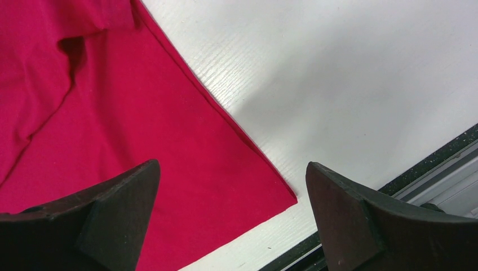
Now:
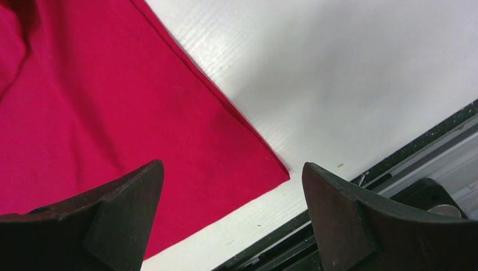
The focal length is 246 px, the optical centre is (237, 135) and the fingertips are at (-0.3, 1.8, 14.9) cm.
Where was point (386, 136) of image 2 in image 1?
[384, 164]
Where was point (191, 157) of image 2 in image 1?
[205, 180]
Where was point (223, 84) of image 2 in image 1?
[237, 116]
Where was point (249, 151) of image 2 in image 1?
[259, 176]
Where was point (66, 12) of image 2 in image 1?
[108, 54]
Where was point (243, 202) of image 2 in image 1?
[253, 224]
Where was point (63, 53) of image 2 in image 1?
[101, 88]
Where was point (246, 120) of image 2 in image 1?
[257, 147]
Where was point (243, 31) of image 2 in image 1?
[256, 70]
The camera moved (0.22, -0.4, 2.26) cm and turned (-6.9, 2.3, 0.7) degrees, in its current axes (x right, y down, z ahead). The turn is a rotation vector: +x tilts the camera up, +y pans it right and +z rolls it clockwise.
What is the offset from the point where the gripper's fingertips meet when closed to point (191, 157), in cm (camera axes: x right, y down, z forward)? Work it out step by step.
In image 1: (205, 180)
Lens distortion: small
Without the rotation = (205, 180) rotated by (6.9, -2.3, -0.7) degrees = (196, 151)
Disparity in y = 151 − 157 = -6 px, too small to triangulate
Estimated depth ≈ 21.8 cm
Right of the camera = (x − centre x) × depth ÷ focal length = (191 − 237) × 21.8 ÷ 246 = -4.1 cm
Down from the camera = (y − centre y) × depth ÷ focal length = (157 − 135) × 21.8 ÷ 246 = 1.9 cm
Offset = (right, down, depth) − fingertips = (-4.1, 1.9, 21.8) − (-0.3, 1.8, 14.9) = (-3.8, 0.1, 6.9) cm
Between the fingers? no
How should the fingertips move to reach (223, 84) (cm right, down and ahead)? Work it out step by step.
In image 1: (237, 116)
Lens distortion: small
Without the rotation = (237, 116) rotated by (6.9, -2.3, -0.7) degrees = (227, 86)
Disparity in x = 227 − 223 = 4 px, too small to triangulate
Estimated depth ≈ 19.2 cm
Right of the camera = (x − centre x) × depth ÷ focal length = (223 − 237) × 19.2 ÷ 246 = -1.1 cm
Down from the camera = (y − centre y) × depth ÷ focal length = (84 − 135) × 19.2 ÷ 246 = -4.0 cm
Offset = (right, down, depth) − fingertips = (-1.1, -4.0, 19.2) − (-0.3, 1.8, 14.9) = (-0.8, -5.8, 4.3) cm
Between the fingers? no
